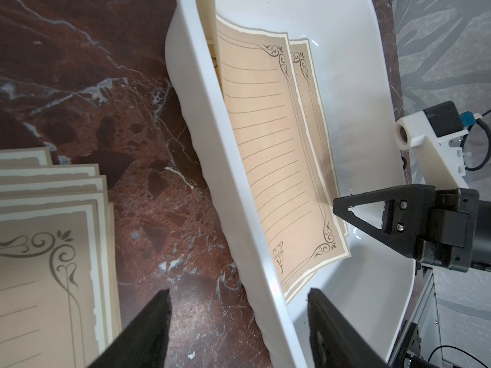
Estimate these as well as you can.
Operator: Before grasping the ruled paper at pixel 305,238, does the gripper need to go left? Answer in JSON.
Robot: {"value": false}
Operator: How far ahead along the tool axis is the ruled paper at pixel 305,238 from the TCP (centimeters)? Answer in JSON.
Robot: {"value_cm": 12.9}
